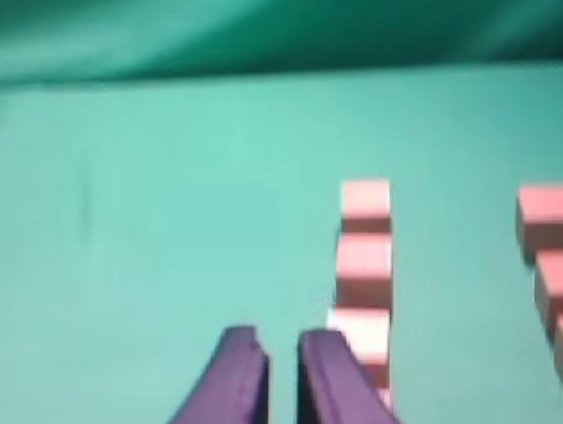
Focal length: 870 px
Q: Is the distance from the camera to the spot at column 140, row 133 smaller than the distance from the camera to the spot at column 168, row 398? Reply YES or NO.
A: NO.
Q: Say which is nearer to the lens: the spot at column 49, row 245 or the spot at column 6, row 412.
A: The spot at column 6, row 412.
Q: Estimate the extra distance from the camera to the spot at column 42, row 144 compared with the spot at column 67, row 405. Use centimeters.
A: Roughly 19.5 centimeters.
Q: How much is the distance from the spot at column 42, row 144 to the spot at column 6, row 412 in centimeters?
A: Roughly 24.6 centimeters.
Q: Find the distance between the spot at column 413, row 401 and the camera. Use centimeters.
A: Roughly 41.3 centimeters.
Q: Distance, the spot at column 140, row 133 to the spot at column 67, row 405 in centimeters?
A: Roughly 24.5 centimeters.
